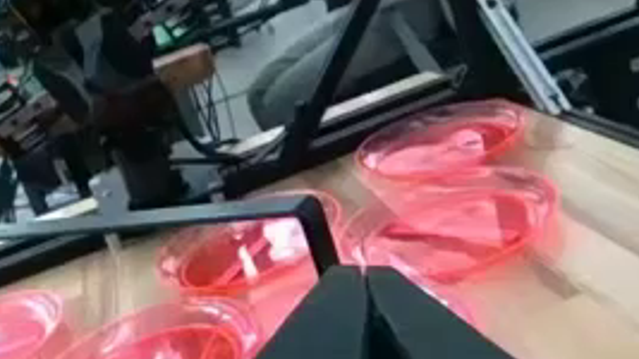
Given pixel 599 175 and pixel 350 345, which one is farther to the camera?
pixel 599 175

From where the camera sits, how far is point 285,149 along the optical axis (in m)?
0.783

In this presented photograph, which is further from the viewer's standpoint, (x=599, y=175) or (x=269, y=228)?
(x=269, y=228)

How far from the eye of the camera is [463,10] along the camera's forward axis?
79.0 centimetres

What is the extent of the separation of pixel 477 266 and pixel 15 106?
354 mm

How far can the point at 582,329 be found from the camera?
1.382 feet

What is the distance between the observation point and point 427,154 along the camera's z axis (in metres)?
0.705

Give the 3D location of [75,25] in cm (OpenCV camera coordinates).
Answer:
(-18.4, -11.6, 57.6)

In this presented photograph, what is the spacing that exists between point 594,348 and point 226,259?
1.064 ft

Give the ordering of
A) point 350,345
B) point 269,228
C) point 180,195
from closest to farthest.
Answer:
1. point 350,345
2. point 269,228
3. point 180,195

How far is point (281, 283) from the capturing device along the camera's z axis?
1.887 ft

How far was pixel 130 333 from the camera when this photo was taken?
1.875 ft

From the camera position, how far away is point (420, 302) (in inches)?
3.56

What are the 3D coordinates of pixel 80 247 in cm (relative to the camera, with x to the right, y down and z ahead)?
(-23.6, 6.7, 75.7)

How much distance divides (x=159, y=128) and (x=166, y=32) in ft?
0.490

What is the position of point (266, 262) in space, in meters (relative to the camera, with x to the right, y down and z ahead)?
(-0.042, 0.065, 0.618)

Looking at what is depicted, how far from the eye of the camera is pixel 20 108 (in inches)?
22.56

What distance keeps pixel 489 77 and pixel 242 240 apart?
317mm

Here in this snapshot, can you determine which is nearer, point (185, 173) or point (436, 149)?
point (436, 149)

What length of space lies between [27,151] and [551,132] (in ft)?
1.436

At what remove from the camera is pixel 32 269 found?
747 millimetres

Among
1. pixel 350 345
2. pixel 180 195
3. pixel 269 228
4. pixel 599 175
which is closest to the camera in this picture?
pixel 350 345

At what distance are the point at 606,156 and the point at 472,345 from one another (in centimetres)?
57.0
